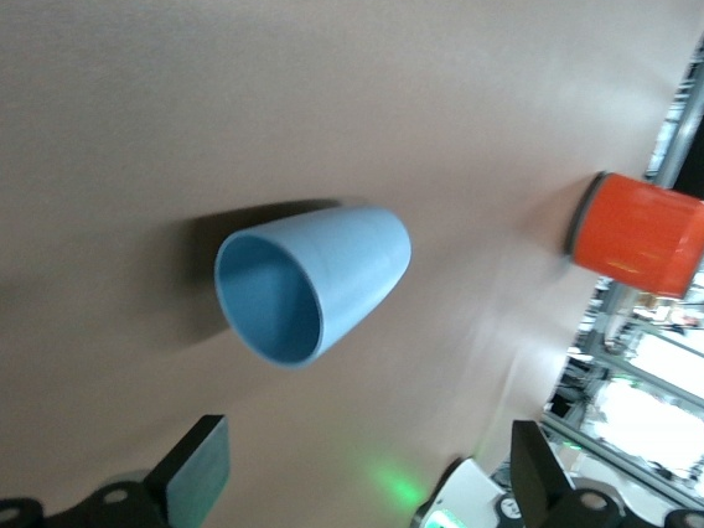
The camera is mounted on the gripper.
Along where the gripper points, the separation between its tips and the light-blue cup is 12.6 centimeters.
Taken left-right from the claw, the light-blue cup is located 5.9 centimeters to the left.
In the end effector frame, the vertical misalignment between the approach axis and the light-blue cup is 3.2 centimeters up.
